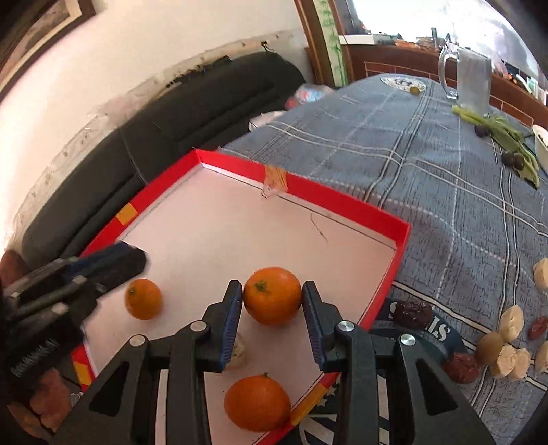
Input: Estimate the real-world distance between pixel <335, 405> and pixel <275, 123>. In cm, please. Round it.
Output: Estimated: 35 cm.
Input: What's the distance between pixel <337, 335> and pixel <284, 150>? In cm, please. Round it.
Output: About 24 cm.
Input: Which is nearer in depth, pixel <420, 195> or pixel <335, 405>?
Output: Pixel <335, 405> is closer.
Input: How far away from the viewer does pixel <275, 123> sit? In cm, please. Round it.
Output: The camera is 30 cm from pixel <275, 123>.
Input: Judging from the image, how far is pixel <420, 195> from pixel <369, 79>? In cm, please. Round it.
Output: Just about 43 cm.
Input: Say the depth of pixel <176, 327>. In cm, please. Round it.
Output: Around 13 cm.
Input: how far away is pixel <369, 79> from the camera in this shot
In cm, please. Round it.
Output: The depth is 39 cm.
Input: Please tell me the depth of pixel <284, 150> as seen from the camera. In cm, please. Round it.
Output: Close to 26 cm.
